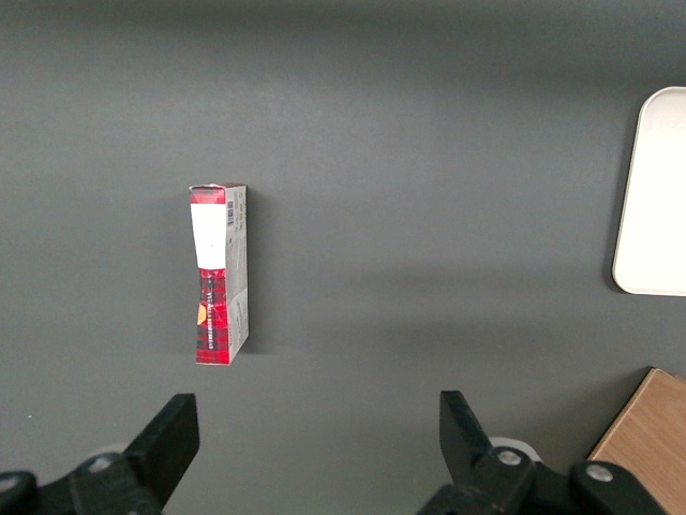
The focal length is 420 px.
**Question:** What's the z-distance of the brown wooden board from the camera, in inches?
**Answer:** The distance from the camera to the brown wooden board comes out to 21.7 inches.

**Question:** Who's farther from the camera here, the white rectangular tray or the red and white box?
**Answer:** Of the white rectangular tray and the red and white box, the more remote from the camera is the white rectangular tray.

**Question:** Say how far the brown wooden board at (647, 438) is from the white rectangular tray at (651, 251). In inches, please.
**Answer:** As the crow flies, the brown wooden board at (647, 438) to the white rectangular tray at (651, 251) is 9.8 inches.

